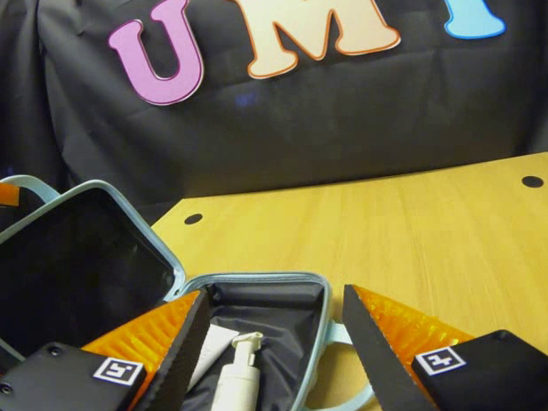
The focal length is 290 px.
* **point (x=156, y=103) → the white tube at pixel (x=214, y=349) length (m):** 0.71
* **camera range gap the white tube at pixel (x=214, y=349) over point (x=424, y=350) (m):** 0.26
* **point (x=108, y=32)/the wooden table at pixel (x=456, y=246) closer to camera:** wooden table at pixel (x=456, y=246)
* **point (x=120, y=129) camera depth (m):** 0.78
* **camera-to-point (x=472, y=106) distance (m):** 0.53
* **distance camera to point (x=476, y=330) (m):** 0.27
